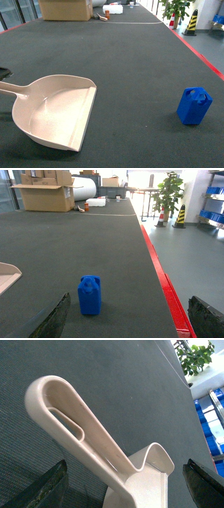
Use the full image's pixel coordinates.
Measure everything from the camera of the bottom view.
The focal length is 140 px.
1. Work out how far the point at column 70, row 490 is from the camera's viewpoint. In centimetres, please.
Approximately 14.5 cm
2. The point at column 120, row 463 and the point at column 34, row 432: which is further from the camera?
The point at column 34, row 432
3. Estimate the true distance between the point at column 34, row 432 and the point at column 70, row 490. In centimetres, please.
Approximately 7.0 cm
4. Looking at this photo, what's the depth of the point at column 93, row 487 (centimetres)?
Approximately 17.1 cm
